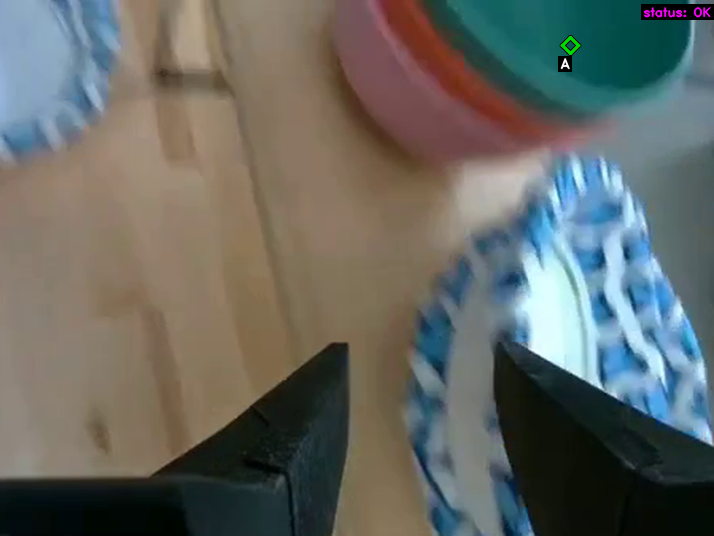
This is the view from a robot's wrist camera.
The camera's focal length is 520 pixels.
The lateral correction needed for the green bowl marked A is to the right.
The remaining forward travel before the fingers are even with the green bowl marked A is eighteen centimetres.
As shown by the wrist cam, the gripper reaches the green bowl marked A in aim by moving up.
